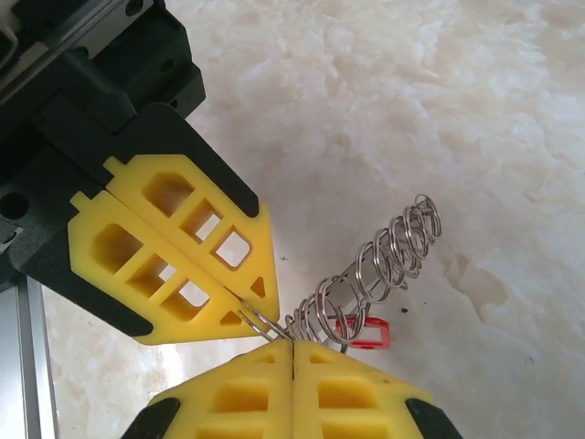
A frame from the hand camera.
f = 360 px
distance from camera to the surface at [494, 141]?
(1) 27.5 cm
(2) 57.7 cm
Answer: 1
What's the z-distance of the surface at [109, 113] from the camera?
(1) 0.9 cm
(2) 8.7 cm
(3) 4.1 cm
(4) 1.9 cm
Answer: 2
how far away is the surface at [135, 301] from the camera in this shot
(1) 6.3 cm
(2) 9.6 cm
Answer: 2
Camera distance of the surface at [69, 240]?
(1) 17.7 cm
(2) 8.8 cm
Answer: 2
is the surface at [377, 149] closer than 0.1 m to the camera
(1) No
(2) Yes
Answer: 1
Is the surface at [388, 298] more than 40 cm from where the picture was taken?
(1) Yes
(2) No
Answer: 2
